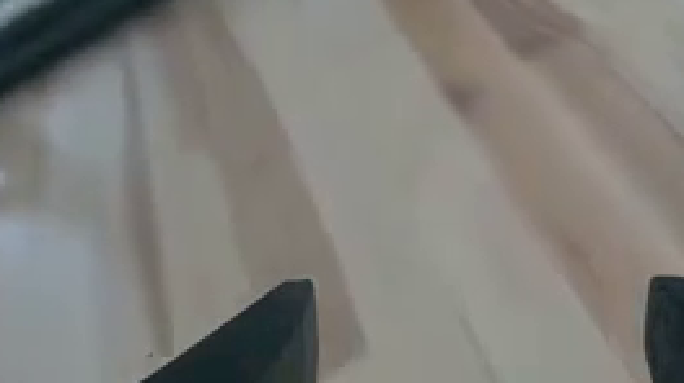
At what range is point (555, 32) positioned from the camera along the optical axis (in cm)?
44.5

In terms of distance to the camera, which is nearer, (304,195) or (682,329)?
(682,329)

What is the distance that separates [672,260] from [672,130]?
0.070 metres

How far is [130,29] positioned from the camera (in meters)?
0.671

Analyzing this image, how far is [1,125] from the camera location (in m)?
0.664

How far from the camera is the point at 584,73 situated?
0.415m

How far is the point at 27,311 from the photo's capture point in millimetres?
495

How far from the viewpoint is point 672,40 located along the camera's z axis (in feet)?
1.318

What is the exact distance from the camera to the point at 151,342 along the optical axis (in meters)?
0.432

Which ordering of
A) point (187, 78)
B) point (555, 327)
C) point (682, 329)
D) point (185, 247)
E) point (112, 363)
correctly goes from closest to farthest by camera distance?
point (682, 329), point (555, 327), point (112, 363), point (185, 247), point (187, 78)

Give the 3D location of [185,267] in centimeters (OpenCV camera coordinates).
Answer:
(-8.2, 4.0, 45.8)

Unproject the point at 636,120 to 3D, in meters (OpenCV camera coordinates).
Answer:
(0.137, -0.033, 0.380)

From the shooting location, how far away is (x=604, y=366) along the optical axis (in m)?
0.312

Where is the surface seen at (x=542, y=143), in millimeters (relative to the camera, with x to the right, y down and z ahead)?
(97, -23, 397)

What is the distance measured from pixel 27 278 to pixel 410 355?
26.8 cm

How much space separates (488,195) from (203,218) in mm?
168

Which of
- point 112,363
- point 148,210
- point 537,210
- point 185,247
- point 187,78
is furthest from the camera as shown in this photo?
point 187,78

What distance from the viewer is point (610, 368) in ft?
1.019

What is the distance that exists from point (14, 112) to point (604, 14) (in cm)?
45.4

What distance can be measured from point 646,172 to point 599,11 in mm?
119

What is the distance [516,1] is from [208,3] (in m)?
0.261

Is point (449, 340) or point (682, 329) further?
point (449, 340)

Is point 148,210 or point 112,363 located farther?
point 148,210
